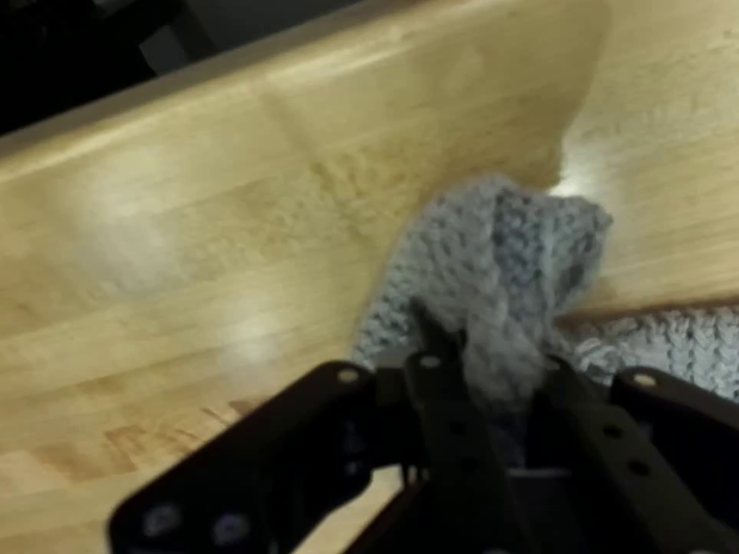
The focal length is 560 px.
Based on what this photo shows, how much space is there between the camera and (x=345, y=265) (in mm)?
172

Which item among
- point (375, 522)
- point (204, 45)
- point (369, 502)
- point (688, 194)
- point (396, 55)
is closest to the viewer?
point (375, 522)

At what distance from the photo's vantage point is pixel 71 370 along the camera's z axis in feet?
0.656

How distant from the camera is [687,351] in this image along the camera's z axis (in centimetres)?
17.7

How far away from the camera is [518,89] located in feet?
0.461

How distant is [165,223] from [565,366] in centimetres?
11.6

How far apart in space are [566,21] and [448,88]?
30 mm

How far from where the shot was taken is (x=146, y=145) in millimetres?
150

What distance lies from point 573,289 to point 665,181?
0.041 meters

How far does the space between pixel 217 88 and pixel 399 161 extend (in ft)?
0.166

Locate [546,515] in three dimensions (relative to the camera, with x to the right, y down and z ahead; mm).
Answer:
(27, 36, 86)

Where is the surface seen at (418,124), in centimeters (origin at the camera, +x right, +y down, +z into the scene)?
(1.3, -3.9, 14.6)

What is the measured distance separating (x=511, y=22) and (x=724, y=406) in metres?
0.094

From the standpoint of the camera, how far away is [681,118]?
0.474ft

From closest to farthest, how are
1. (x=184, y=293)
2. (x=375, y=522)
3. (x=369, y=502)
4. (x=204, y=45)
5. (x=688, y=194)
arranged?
(x=375, y=522) → (x=688, y=194) → (x=184, y=293) → (x=369, y=502) → (x=204, y=45)

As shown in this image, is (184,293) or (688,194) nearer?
(688,194)

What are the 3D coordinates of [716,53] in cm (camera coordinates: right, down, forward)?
(8.2, -5.3, 13.5)

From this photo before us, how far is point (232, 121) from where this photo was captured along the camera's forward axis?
146mm

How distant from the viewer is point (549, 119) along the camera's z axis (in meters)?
0.145

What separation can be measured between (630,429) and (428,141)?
0.279 ft

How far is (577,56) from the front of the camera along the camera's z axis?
136 millimetres

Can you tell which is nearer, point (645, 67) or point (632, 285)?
point (645, 67)

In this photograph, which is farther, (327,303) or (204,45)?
(204,45)
